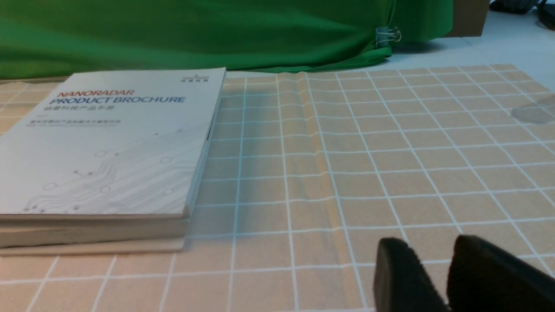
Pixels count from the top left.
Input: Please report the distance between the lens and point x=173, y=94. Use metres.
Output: Roughly 0.394 metres.
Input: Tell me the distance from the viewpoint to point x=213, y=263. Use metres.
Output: Roughly 0.259 metres.
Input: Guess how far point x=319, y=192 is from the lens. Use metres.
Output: Roughly 0.314 metres.
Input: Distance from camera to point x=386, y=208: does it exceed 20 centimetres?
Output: Yes.
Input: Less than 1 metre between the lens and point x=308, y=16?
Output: Yes.
